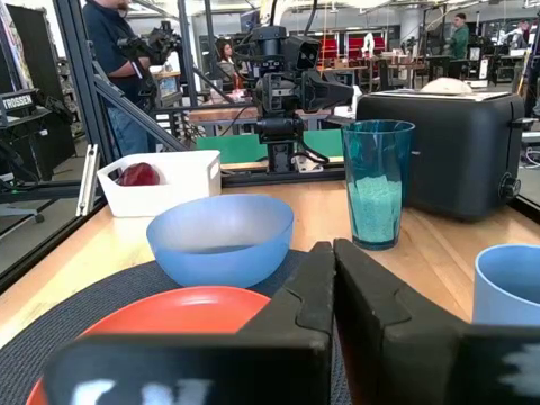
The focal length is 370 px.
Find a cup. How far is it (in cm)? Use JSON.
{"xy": [376, 140], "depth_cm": 41.8}
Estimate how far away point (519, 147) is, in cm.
51.4
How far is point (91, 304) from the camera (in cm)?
40.0
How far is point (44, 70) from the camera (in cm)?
369.4
